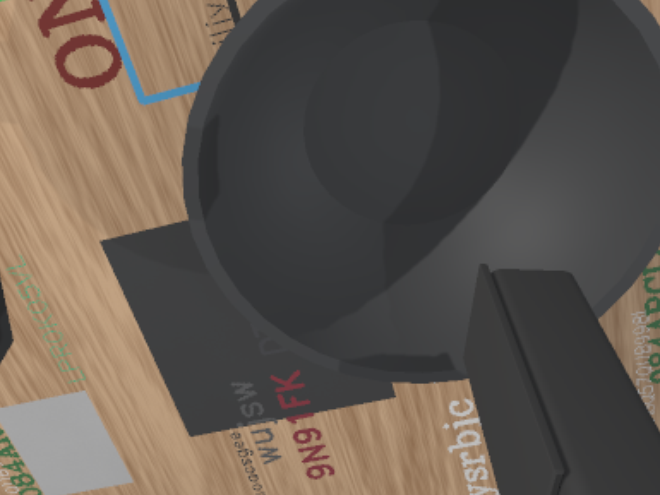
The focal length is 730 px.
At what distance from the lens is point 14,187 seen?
174 mm

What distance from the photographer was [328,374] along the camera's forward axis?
204 mm

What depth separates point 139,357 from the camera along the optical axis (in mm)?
200

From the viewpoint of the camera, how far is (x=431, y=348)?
0.164m

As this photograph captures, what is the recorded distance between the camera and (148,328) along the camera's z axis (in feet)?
0.641

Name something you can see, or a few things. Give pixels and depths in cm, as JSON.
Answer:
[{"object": "bowl", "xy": [431, 143], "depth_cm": 16.6}]

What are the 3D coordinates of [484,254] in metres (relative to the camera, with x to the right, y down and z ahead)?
(0.036, 0.001, 0.172)

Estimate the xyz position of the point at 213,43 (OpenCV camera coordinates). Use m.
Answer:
(-0.026, -0.045, 0.158)

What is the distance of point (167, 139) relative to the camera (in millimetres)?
169

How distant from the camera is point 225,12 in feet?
0.507

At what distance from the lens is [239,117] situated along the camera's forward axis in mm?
147
